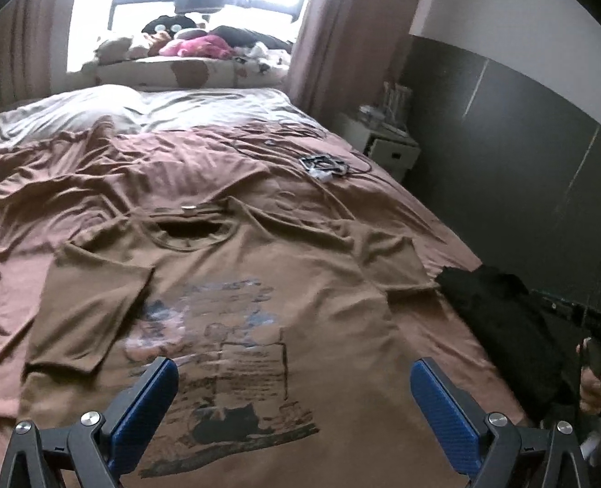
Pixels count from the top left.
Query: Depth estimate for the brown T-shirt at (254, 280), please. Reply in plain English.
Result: In camera coordinates, the brown T-shirt at (254, 280) has a depth of 15.7 inches.
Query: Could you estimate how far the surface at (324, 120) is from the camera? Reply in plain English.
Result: The surface at (324, 120) sits 61.7 inches from the camera.
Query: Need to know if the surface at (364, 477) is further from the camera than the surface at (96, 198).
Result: No.
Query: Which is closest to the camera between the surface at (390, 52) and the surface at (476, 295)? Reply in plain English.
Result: Measured from the camera, the closer of the surface at (390, 52) and the surface at (476, 295) is the surface at (476, 295).
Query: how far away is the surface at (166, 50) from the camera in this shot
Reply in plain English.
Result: Along the camera's viewing axis, the surface at (166, 50) is 46.5 inches out.
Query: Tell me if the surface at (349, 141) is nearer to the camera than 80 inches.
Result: Yes.
